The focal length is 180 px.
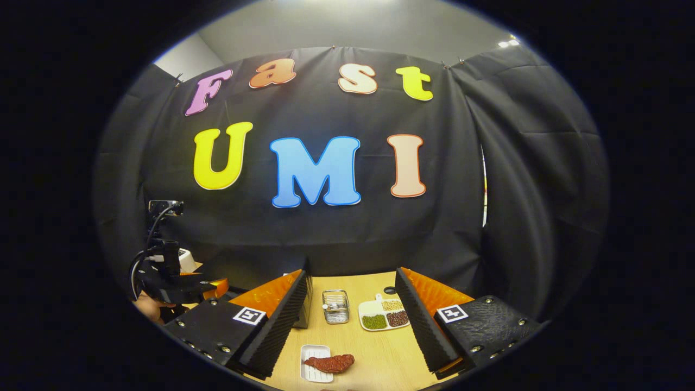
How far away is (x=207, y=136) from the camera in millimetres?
528

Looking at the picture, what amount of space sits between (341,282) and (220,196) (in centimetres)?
62.9

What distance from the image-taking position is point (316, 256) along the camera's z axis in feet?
2.106

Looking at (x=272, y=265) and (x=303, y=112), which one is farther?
(x=303, y=112)

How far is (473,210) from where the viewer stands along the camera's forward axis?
0.645 meters

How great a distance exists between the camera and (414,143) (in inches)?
25.17

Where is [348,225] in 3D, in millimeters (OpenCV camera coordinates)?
(3, 109, 644)

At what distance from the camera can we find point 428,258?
0.683 m

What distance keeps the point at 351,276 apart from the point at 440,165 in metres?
0.651

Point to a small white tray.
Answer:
(316,375)

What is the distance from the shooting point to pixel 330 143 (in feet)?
1.990

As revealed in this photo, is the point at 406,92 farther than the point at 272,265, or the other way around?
the point at 406,92

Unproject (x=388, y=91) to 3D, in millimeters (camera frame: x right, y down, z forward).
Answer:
(179, -541, 614)

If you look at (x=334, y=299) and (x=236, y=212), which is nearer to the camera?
(x=334, y=299)

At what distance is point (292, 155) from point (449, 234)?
75.8 centimetres

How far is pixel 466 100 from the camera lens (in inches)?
23.55

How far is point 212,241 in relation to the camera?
1.905 feet

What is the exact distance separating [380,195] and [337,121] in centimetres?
36.3
